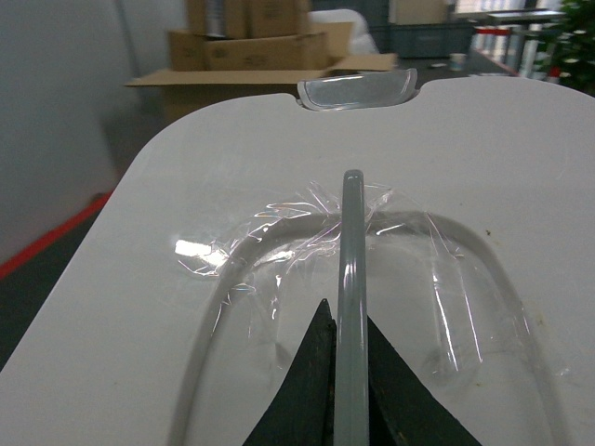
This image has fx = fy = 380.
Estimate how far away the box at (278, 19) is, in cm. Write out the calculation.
Actual size ~ 14.8 cm
Endpoints: (248, 19), (308, 19)
Apparent size = 308 - 248 = 60 px
Depth = focal length * actual size / apparent size = 380 * 14.8 / 60 = 93.7 cm
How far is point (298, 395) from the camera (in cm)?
6.7
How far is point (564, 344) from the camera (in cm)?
10.1
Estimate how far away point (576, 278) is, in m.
0.11
